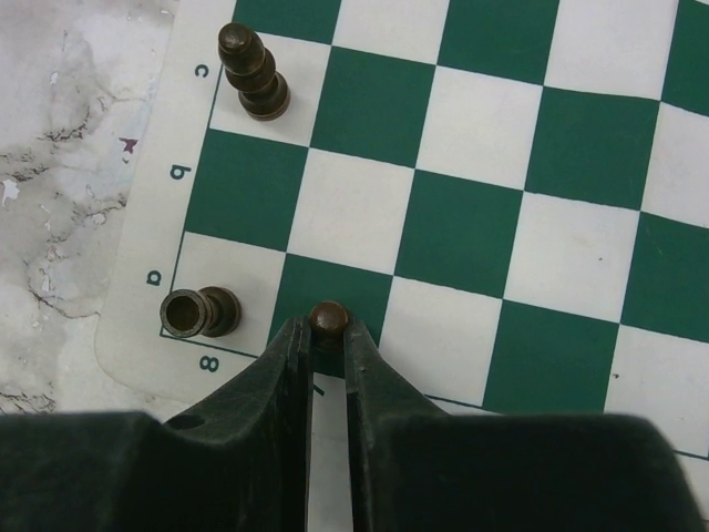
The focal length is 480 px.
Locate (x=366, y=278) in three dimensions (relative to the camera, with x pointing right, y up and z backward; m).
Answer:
(0.004, -0.004, -0.163)

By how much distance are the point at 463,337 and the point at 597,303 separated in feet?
0.15

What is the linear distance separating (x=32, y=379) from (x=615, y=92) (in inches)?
8.86

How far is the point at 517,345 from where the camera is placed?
0.16 metres

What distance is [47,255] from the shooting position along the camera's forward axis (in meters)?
0.17

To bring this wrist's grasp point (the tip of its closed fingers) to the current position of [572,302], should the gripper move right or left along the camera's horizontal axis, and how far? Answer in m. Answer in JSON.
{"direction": "right", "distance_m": 0.080}

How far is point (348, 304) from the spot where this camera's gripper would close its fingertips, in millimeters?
16

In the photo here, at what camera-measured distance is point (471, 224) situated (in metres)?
0.16

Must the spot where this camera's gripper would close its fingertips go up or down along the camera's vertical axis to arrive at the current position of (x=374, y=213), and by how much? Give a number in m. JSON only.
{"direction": "up", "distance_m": 0.038}

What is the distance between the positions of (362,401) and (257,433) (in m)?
0.02

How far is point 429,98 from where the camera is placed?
16.6 cm

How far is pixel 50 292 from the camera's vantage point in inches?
6.60

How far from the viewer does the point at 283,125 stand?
0.17 metres

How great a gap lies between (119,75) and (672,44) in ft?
0.64

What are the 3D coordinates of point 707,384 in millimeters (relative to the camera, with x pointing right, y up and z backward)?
(115, -38, -156)

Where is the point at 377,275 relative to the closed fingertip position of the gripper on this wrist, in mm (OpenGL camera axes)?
(16, 17, -14)

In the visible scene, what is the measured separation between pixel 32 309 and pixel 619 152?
0.21 meters

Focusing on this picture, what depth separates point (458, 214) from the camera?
0.16 meters

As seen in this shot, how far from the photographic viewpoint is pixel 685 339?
0.517 ft

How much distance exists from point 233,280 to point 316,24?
0.311ft

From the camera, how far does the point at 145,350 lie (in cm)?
16.4

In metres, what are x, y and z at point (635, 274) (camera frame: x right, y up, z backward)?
(0.093, -0.003, -0.159)
